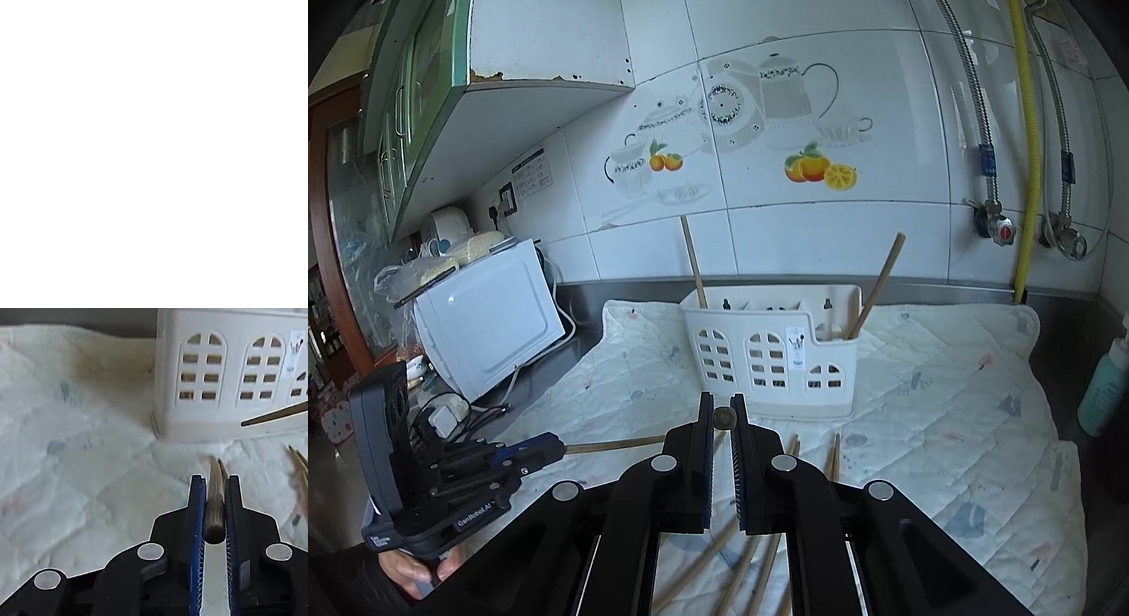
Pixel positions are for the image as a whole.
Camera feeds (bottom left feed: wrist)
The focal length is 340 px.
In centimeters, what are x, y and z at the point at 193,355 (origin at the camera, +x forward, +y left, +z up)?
(29.1, -3.5, 9.6)

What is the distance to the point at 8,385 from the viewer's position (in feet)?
1.38

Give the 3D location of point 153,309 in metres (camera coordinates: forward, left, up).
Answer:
(0.417, 0.005, 0.202)

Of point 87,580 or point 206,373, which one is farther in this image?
point 206,373

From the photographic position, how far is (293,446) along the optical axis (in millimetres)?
344

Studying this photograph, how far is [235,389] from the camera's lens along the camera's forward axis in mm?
316

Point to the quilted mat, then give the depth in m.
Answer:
[39, 441], 0.339 m

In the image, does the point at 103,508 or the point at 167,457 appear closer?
the point at 103,508

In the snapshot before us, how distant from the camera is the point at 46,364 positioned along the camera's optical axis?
1.418ft

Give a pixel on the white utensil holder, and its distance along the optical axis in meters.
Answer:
[241, 381], 0.312 meters

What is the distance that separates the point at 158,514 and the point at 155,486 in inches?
1.25

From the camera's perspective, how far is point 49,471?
1.000 ft

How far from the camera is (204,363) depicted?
29.7 centimetres

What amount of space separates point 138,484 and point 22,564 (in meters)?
0.12

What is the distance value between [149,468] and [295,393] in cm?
17.5

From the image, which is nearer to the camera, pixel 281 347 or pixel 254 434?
pixel 281 347

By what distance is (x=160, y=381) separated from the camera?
32.0 centimetres

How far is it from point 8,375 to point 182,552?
0.42 m

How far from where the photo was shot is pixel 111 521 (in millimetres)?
266
